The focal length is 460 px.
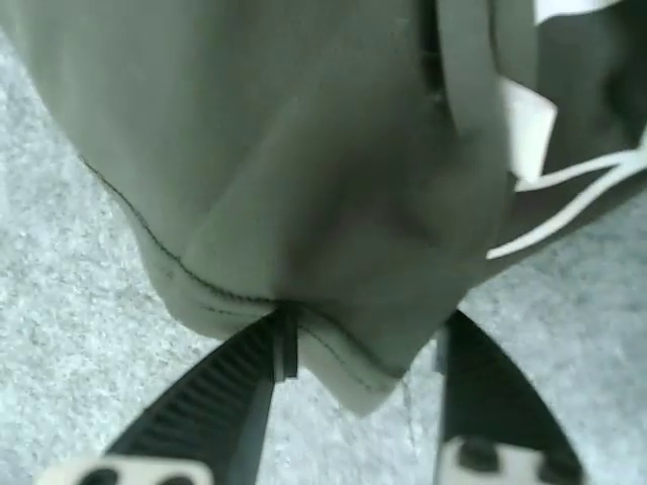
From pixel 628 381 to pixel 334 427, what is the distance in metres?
0.09

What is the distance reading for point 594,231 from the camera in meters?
0.12

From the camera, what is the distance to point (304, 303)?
13.5cm

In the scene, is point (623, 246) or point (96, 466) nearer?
point (96, 466)

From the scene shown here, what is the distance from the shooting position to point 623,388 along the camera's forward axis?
13.7 centimetres

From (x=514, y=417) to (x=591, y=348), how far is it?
0.07 metres

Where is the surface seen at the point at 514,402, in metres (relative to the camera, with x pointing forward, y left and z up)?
(0.089, -0.038, -0.031)

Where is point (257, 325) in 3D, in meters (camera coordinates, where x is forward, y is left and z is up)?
(0.123, 0.016, -0.023)

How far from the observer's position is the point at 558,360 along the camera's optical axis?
0.453 feet

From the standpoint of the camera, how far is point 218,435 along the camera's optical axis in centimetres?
8.6

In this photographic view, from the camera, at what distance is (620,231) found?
4.85 inches

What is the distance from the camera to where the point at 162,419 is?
0.292 ft

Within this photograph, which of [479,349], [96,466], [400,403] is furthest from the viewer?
[400,403]

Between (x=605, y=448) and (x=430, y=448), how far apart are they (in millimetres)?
54

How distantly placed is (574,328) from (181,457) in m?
0.11

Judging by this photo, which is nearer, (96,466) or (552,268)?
(96,466)

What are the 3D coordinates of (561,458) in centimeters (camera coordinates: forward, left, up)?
(7.5, -4.0, -3.6)

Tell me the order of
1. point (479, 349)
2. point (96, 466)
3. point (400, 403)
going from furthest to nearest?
point (400, 403) > point (479, 349) > point (96, 466)

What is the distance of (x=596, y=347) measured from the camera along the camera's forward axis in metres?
0.14

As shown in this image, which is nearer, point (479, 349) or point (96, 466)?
point (96, 466)

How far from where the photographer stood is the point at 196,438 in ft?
0.28
